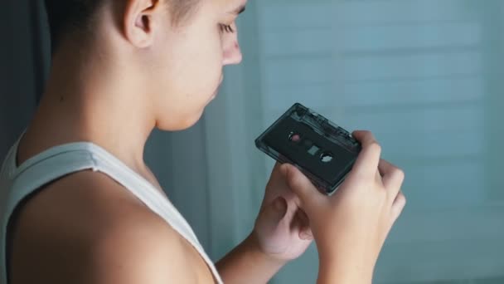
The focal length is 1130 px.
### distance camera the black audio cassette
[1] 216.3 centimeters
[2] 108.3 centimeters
[2] 108.3 centimeters

